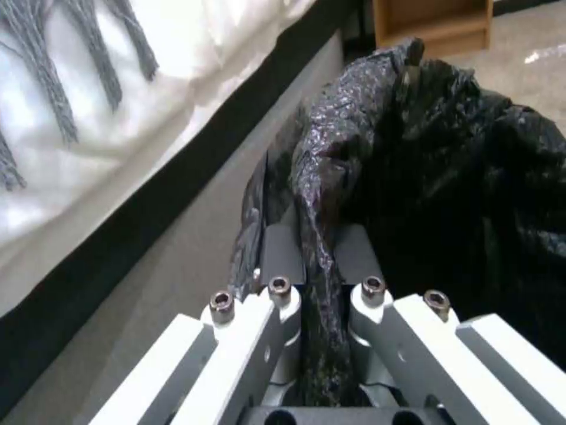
Input: From where this photo was taken, how far away is the surface at (141, 305) (centimeters)? Just the number.
Output: 43.3
Input: From where this photo was taken, how far away is the surface at (422, 346) (centimeters)? Just the number.
Output: 7.0
Input: From where this photo was taken, how far away is the surface at (549, 256) (centimeters)? Just the number.
Output: 15.3
Input: From where this photo was taken, how far away is the surface at (40, 172) (centimeters)? Just the number.
Output: 24.9
Input: From where this photo was taken, how far away is the surface at (30, 369) (centimeters)? Just the number.
Output: 30.0
Input: From where this photo was taken, how far away is the surface at (259, 365) (centimeters)? Just the number.
Output: 7.7
